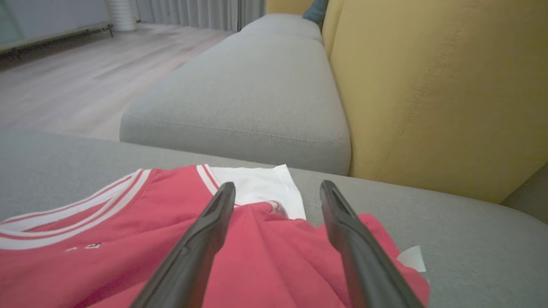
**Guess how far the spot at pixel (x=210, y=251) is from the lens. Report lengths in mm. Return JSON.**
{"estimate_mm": 80}

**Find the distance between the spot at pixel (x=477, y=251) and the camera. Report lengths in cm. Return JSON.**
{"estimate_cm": 22.9}

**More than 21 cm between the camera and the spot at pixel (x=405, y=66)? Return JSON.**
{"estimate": true}

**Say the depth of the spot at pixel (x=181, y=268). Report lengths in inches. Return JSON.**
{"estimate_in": 2.6}

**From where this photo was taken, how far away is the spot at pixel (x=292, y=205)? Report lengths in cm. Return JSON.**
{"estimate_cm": 23.8}

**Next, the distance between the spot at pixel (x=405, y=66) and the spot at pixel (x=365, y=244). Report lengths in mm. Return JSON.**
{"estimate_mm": 378}

